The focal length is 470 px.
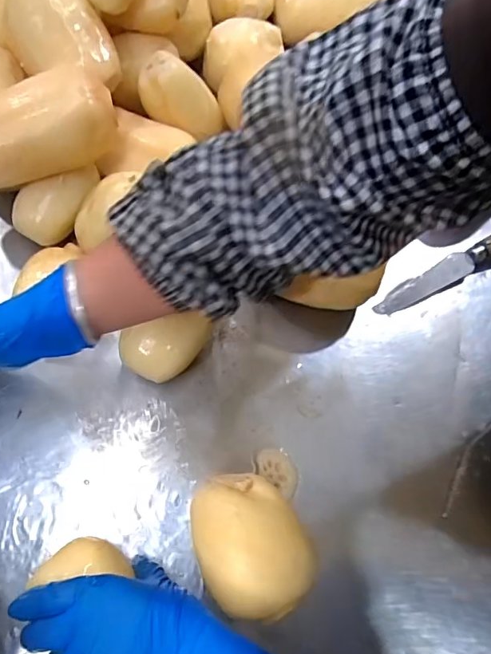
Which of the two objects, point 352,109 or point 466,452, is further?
point 466,452

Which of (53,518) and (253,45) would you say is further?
(253,45)

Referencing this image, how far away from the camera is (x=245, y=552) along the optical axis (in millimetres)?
308

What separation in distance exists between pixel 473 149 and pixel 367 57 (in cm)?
6.4

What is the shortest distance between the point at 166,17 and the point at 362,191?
382 mm

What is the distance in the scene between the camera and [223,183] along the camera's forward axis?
29.0 centimetres

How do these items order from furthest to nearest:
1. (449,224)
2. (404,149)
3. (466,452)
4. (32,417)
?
1. (466,452)
2. (32,417)
3. (449,224)
4. (404,149)

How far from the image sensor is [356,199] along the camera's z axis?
26.2cm

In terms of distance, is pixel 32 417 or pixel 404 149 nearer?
pixel 404 149

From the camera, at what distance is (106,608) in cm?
26.7

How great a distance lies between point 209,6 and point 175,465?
0.54 m

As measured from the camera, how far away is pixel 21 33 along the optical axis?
0.45 meters

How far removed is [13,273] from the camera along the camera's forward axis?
473 mm

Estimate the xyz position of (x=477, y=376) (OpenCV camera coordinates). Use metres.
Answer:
(0.215, 0.056, 0.499)

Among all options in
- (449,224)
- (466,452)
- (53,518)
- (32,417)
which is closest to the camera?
(449,224)

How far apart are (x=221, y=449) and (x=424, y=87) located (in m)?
0.30

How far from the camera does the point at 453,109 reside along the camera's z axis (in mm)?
238

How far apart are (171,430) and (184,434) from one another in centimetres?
1.3

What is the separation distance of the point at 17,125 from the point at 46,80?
0.157ft

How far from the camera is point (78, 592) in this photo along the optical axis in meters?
0.28

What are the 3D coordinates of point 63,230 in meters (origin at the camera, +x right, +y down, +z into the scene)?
(-0.193, -0.095, 0.474)

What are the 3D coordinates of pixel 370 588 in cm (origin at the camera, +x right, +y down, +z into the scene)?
(10.1, 22.4, 38.8)

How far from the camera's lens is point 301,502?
15.94 inches
